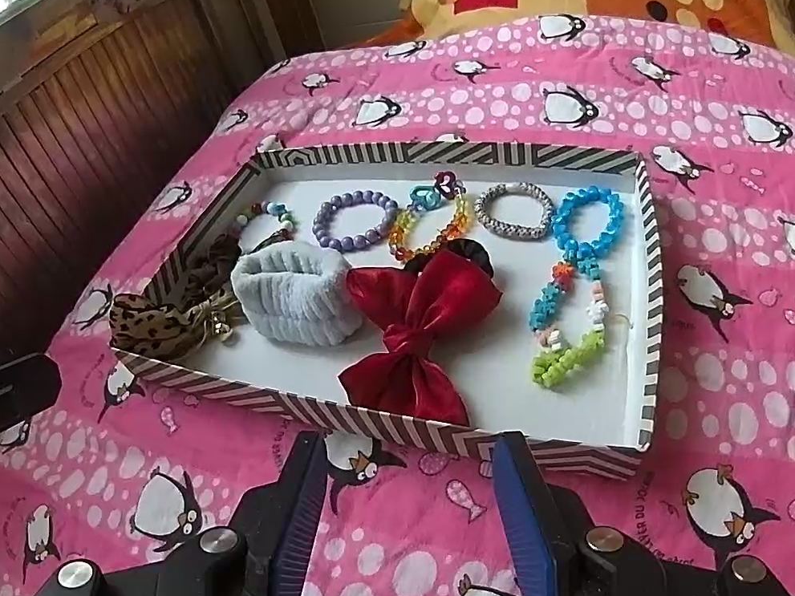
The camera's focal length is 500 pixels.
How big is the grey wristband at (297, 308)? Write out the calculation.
Real size ≈ 6.7 cm
Endpoints: (283, 240), (306, 348)
Size in pixels = √((306 − 283)² + (348 − 240)²) = 110 px
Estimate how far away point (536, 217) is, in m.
0.332
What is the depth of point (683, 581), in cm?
6.7
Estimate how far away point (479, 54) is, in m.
0.489
